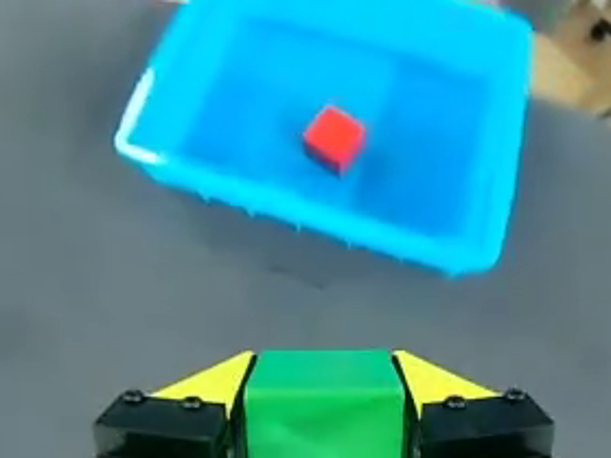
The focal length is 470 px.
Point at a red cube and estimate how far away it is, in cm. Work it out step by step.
Pixel: (331, 139)
Edges: (319, 161), (350, 116)
Size in the image = √((350 − 319)² + (161 − 116)²) = 55 px
Physical size ≈ 3.5 cm
Distance = focal length × physical size / size in the image = 470 × 3.5 / 55 = 29.9 cm
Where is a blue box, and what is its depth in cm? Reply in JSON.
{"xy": [163, 130], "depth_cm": 28.9}
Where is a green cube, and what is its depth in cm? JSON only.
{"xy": [320, 437], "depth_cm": 8.8}
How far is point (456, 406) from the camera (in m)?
0.09
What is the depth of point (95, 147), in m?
0.32
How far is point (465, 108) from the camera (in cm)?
32.8
